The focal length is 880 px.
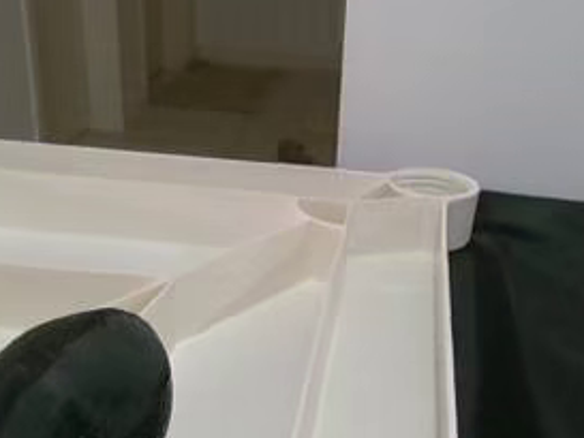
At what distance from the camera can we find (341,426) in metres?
0.303

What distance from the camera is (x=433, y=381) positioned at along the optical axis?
1.080ft

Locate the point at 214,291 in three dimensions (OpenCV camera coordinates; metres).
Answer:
(-0.034, 0.033, 0.401)

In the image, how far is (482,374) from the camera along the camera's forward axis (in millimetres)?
379

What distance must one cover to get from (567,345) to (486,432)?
9.7cm

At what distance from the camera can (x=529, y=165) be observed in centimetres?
57.3

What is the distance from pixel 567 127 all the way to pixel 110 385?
522 mm

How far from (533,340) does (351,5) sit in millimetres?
242

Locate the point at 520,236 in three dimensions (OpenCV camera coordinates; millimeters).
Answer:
(149, 11, 557)

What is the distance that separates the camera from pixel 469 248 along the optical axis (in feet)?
1.768

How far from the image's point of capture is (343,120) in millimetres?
574

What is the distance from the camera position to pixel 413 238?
45.5cm

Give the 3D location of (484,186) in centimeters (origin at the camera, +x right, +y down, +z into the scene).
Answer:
(12.9, -2.1, 57.9)

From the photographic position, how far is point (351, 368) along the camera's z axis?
341 millimetres

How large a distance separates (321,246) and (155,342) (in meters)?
0.342

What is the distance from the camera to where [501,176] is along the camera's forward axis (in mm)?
576

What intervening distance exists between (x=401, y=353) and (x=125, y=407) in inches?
10.78

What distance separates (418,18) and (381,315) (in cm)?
23.4
